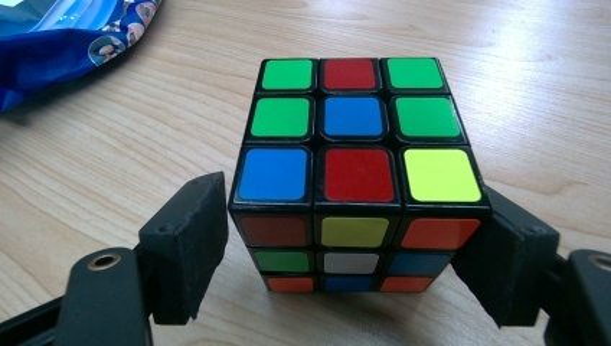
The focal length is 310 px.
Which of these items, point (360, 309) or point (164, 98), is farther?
point (164, 98)

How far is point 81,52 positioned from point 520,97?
0.245 meters

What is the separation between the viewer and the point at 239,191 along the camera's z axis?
2.52 inches

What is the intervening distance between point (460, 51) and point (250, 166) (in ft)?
0.606

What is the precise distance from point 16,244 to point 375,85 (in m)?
0.152

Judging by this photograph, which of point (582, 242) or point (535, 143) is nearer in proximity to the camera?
point (582, 242)

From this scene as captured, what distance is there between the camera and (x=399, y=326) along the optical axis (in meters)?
0.103

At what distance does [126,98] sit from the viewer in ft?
0.592

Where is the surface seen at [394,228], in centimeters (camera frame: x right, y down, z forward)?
(1.9, 1.2, 6.5)

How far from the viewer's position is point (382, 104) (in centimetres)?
7.8

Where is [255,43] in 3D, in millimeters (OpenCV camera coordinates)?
(-33, -87, 210)

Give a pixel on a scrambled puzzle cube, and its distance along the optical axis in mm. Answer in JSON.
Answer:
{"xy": [356, 144], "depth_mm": 70}

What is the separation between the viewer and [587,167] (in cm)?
13.8

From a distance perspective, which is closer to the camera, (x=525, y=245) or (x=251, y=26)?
(x=525, y=245)

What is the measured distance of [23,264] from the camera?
0.397 feet

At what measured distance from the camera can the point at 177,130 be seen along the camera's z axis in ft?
0.534

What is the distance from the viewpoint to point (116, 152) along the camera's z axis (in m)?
0.155

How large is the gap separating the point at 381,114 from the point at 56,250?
0.135 metres
